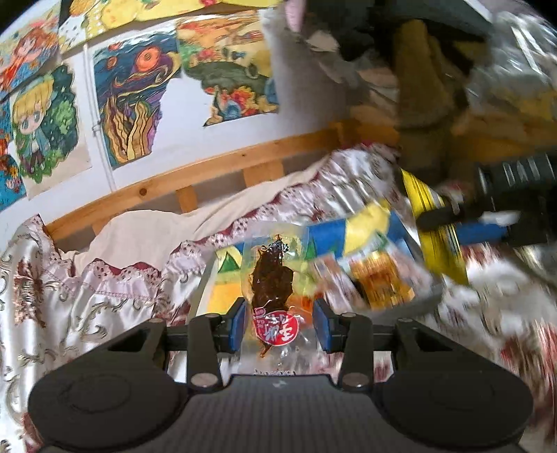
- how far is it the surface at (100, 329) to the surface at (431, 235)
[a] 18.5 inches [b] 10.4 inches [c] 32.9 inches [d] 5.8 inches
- [a]
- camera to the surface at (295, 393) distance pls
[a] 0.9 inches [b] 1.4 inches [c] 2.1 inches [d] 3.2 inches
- [c]
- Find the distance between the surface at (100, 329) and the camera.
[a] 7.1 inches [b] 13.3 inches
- [b]
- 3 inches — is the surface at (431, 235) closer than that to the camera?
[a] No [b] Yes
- [a]
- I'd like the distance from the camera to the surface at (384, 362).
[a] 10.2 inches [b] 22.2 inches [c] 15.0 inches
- [a]
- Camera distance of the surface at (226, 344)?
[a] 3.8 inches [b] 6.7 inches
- [a]
